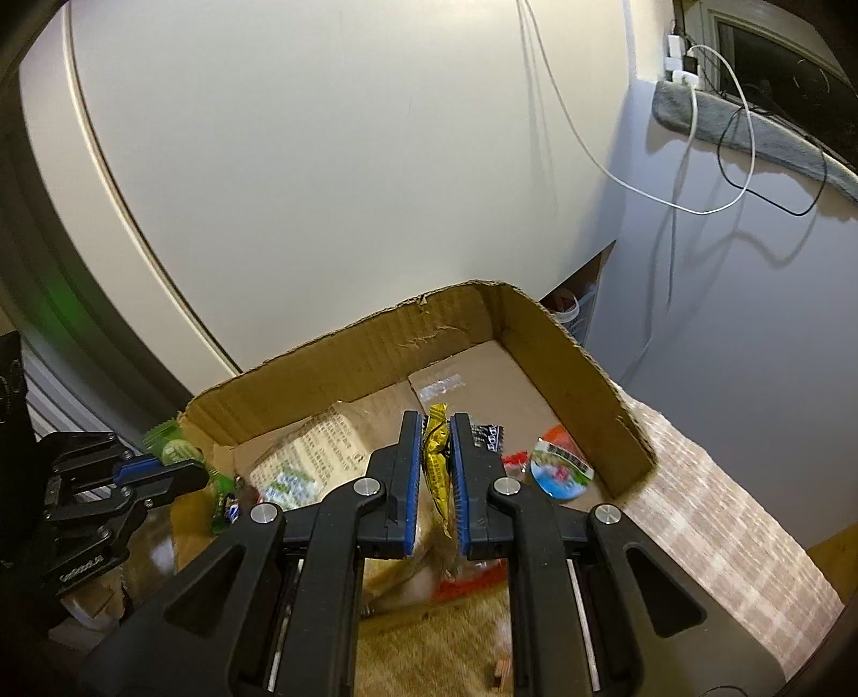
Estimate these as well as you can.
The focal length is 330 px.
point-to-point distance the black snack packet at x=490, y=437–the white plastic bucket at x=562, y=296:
50.5 centimeters
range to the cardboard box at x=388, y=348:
23.3 centimeters
